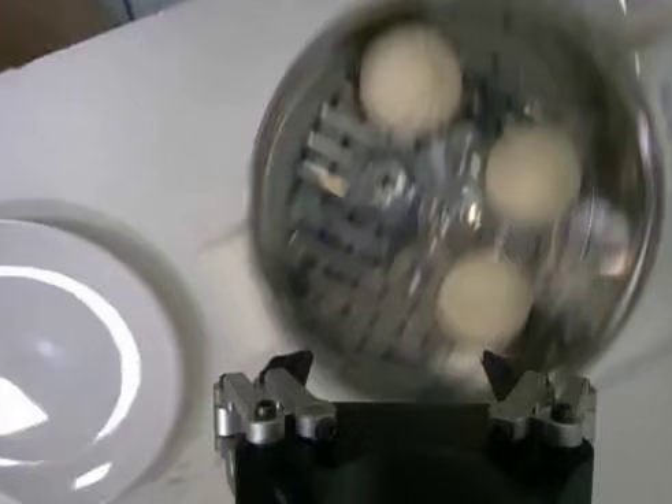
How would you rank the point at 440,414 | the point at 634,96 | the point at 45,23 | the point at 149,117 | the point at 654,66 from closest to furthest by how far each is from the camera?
1. the point at 440,414
2. the point at 634,96
3. the point at 149,117
4. the point at 654,66
5. the point at 45,23

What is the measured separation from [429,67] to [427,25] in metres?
0.04

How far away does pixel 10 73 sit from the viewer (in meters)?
0.45

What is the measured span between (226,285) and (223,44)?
9.78 inches

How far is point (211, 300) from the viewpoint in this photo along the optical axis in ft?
1.62

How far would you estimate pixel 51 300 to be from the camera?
474mm

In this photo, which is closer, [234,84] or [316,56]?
[316,56]

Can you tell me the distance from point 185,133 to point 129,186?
7.8 centimetres

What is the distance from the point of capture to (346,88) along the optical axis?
0.35m

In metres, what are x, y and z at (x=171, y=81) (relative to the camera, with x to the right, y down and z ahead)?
(-0.164, -0.171, 0.466)

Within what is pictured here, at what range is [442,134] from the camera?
1.181ft

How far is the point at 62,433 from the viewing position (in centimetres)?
49.2

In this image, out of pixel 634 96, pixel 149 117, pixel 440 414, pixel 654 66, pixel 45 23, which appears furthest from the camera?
pixel 45 23

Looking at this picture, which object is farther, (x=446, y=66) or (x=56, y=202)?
(x=56, y=202)

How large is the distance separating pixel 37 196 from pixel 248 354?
10.23 inches

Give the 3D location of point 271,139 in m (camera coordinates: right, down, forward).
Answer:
(-0.045, -0.081, 0.328)

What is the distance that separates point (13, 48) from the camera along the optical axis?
1101 mm

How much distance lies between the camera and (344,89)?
348 mm

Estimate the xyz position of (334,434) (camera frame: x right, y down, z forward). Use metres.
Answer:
(0.000, 0.060, 0.148)

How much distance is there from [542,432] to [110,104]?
1.565 feet

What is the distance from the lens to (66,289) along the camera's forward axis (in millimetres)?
473

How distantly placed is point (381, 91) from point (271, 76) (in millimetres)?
182

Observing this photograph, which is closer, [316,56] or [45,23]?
[316,56]
